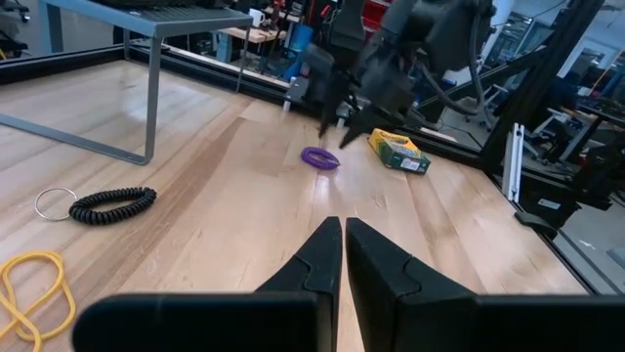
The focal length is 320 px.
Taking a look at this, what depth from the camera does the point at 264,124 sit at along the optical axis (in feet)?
1.648

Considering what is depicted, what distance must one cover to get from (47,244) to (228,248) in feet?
0.392

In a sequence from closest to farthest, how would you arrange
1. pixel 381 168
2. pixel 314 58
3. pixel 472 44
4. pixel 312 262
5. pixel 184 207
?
pixel 312 262 < pixel 184 207 < pixel 472 44 < pixel 314 58 < pixel 381 168

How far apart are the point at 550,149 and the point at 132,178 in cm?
472.9

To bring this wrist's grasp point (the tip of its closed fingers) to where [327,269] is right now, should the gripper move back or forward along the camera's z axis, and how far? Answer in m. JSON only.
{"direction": "back", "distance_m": 0.041}

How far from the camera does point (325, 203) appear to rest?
358 mm

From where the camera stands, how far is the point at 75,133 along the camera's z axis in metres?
0.331

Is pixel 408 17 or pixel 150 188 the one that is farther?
pixel 408 17

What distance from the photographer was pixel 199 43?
2048 mm

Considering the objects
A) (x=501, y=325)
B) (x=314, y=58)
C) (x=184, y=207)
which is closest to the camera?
(x=501, y=325)

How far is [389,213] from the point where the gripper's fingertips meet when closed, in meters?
0.283

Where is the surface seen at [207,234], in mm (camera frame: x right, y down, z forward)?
(-90, 46, 264)

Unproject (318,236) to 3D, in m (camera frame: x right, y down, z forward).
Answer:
(0.001, 0.016, 0.089)

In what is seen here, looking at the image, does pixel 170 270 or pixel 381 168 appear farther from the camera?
pixel 381 168

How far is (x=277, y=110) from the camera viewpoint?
1.888ft

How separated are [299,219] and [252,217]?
0.048 meters

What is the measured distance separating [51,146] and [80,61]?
0.254 metres

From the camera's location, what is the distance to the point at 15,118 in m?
0.318

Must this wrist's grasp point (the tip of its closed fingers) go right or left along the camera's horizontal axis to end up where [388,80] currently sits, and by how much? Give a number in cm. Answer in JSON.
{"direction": "right", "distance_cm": 6.8}

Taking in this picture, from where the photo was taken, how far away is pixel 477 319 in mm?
35

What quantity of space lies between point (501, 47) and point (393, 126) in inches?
161.22

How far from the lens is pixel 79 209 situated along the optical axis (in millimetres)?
233

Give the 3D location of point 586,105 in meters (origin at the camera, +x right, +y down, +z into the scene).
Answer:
(3.122, -0.847, 3.600)

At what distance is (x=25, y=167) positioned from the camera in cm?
26.6

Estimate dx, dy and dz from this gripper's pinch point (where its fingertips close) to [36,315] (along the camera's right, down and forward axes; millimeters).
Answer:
(-163, 56, 63)

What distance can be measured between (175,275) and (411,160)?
0.386m
